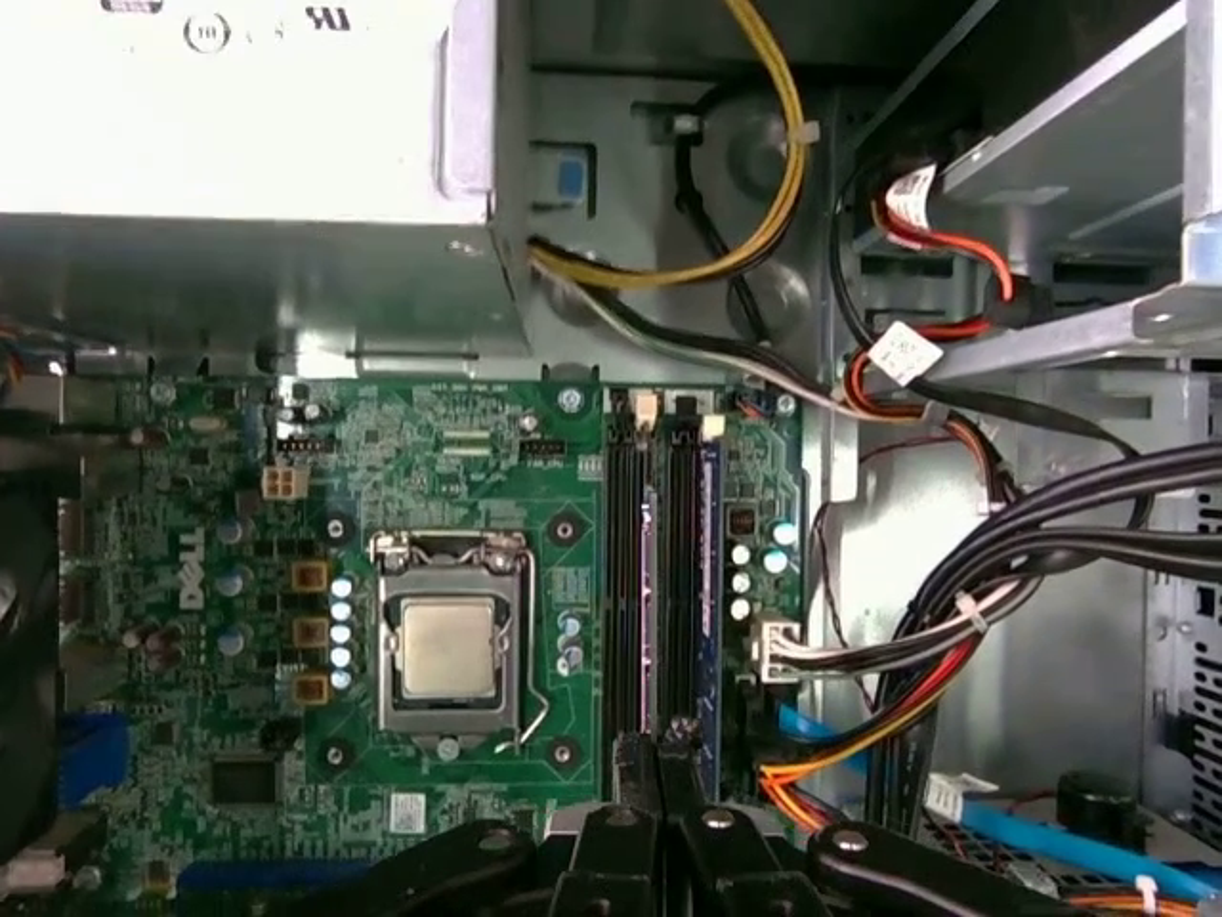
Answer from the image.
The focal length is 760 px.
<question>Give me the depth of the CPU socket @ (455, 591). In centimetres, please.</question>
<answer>Around 24.6 centimetres.</answer>
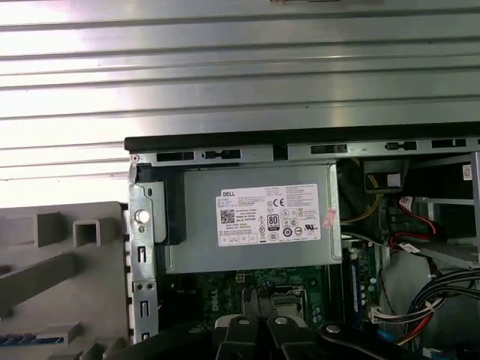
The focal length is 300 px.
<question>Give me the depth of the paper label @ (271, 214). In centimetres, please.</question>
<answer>Around 22.4 centimetres.</answer>
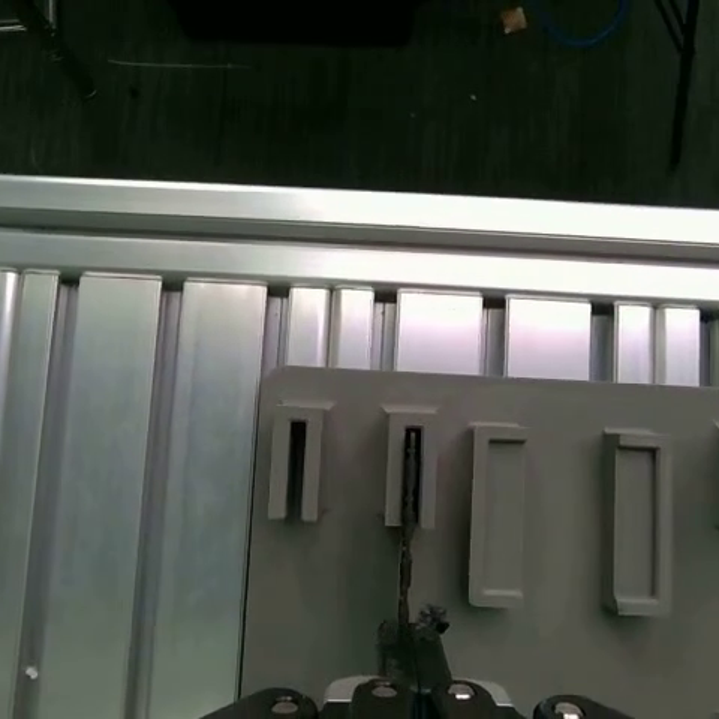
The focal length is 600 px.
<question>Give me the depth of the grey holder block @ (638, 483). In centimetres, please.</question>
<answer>Around 19.2 centimetres.</answer>
